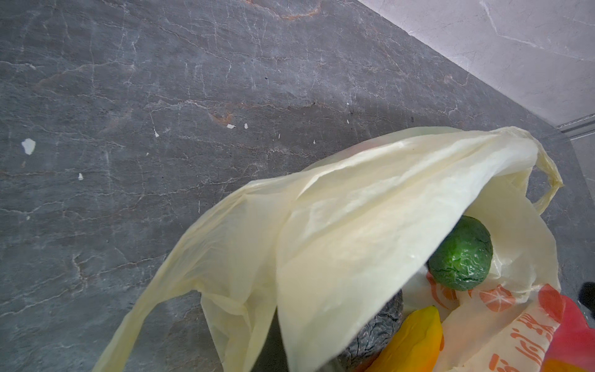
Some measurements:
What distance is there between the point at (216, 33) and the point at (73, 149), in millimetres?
157 mm

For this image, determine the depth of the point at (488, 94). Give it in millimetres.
431 mm

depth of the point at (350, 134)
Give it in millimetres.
250 mm

